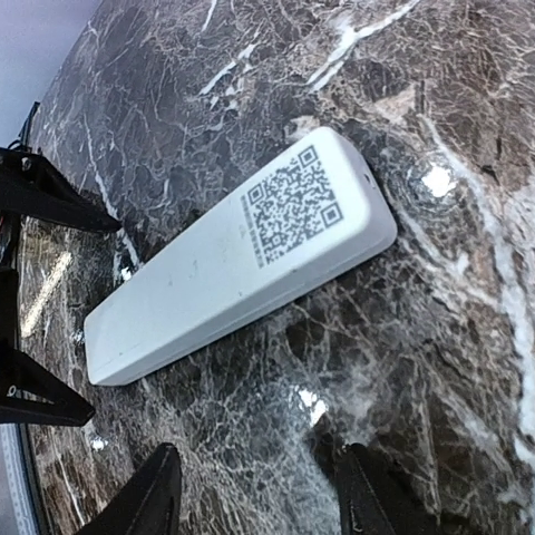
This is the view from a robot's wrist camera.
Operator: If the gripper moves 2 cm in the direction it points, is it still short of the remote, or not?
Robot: Yes.
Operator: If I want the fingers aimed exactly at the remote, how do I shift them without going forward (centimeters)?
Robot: Left: 0.7 cm and up: 4.1 cm.
